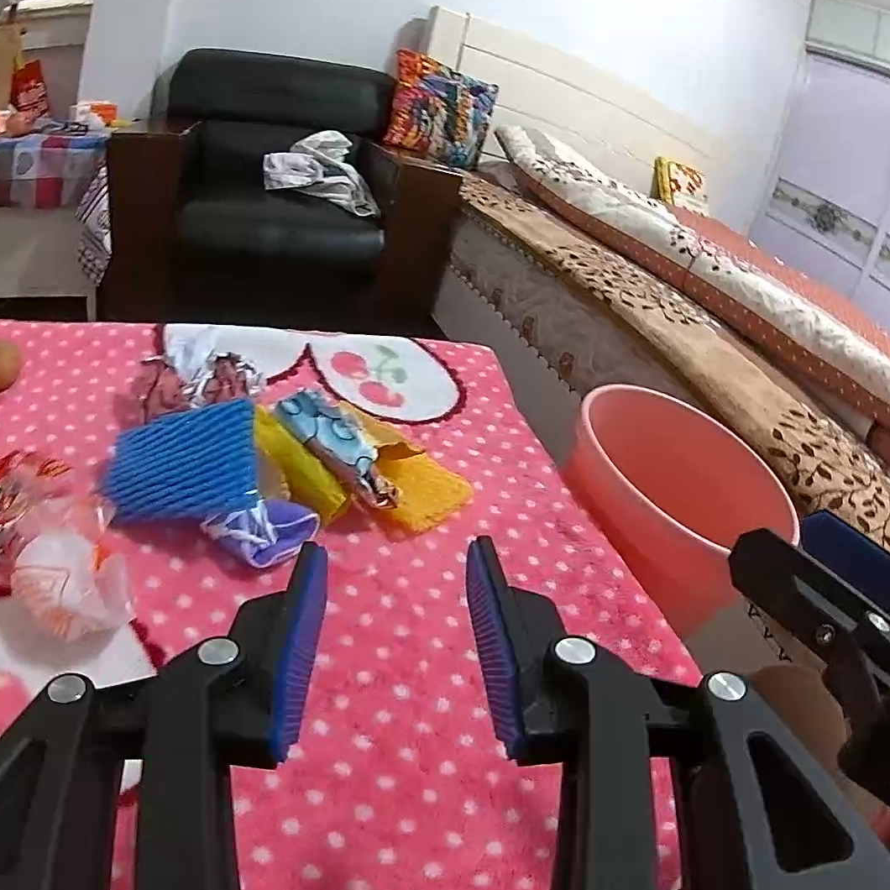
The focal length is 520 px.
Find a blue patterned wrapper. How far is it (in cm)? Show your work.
Position in the image: (332, 438)
Edge pixels: (292, 395), (398, 498)
Span in the image = sqrt((398 - 292)^2 + (498 - 395)^2) = 148 px
True span: about 8.8 cm
Distance = focal length * true span / span in the image = 520 * 8.8 / 148 = 30.9 cm
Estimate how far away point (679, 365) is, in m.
0.691
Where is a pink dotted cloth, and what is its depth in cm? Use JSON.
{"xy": [395, 709], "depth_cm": 20.0}
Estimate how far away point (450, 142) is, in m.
1.562
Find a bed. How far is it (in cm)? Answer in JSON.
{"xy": [772, 304], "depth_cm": 74.3}
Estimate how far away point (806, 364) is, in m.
0.676
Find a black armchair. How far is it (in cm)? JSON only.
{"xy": [227, 161], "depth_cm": 135.2}
